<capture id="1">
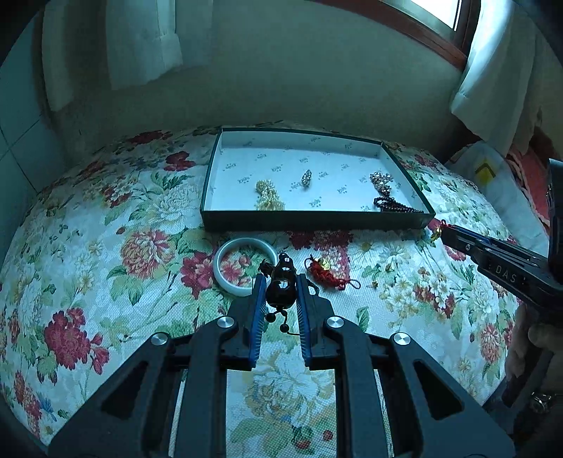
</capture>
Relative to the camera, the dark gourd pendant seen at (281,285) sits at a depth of 114 millimeters.
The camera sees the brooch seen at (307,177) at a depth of 322 millimeters.
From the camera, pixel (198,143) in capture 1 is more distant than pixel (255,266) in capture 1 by 186 millimeters.
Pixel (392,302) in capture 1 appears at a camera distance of 215 millimeters.
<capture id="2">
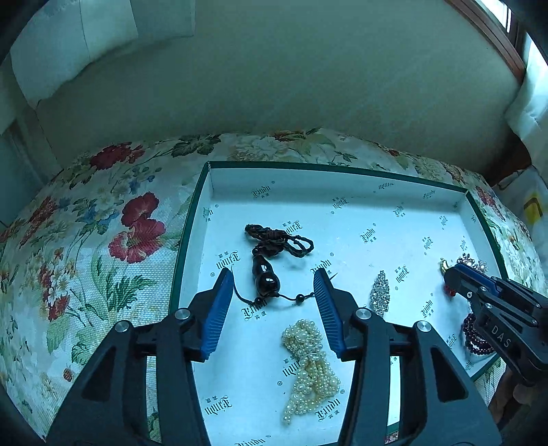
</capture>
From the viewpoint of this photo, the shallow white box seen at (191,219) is 144 millimeters away.
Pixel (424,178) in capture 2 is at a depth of 283 millimeters.
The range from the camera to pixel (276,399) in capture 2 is 101 millimeters.
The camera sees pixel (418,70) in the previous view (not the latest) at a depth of 432 millimeters.
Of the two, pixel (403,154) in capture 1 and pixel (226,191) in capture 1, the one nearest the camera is pixel (226,191) in capture 1.
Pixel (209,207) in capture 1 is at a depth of 262 millimeters.
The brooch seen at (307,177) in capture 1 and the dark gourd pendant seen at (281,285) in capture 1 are 237 millimeters apart.
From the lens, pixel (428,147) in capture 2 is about 367 millimeters away.
